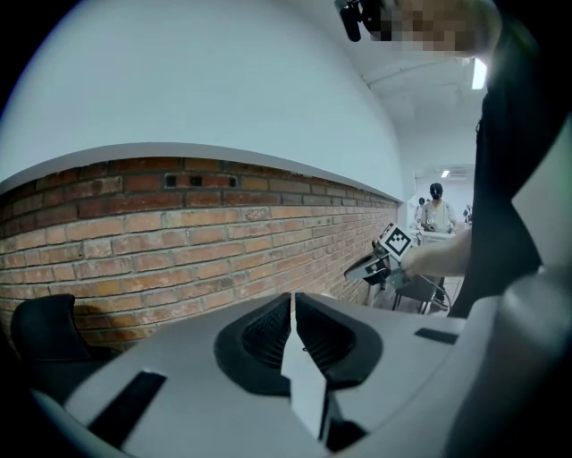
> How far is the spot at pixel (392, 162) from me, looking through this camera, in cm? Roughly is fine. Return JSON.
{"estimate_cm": 143}
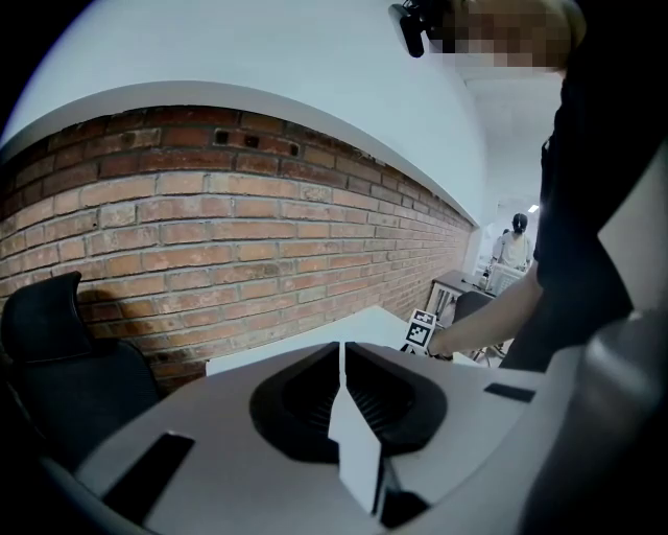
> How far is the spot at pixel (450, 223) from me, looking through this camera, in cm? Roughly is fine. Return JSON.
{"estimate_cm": 132}
